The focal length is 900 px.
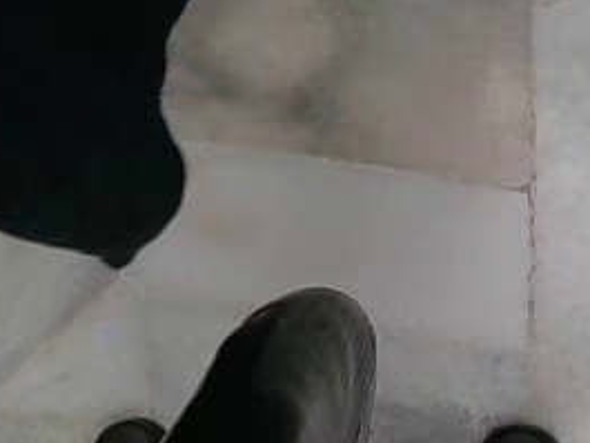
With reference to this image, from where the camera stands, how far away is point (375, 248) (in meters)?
0.639

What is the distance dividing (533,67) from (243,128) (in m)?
0.212

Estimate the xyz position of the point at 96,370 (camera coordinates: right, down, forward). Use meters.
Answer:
(-0.144, 0.111, 0.690)

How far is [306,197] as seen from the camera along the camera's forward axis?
2.152 ft

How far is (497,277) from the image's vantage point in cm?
61.3

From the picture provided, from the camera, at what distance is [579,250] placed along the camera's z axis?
0.599 m

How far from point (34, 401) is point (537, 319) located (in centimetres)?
38.1

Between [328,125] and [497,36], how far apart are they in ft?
0.444

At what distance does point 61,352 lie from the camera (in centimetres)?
69.9

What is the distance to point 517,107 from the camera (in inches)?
24.40

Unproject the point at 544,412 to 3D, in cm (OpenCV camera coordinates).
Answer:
(17.2, 13.1, 59.6)

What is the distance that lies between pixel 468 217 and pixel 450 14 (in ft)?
0.473

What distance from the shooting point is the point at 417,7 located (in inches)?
25.42

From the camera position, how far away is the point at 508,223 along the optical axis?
614 mm

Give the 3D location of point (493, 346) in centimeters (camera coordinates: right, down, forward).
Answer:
(13.8, 8.6, 61.0)

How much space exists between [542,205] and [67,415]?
0.383 m

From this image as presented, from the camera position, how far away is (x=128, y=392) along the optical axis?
682 millimetres

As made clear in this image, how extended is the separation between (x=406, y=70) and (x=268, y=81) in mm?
101
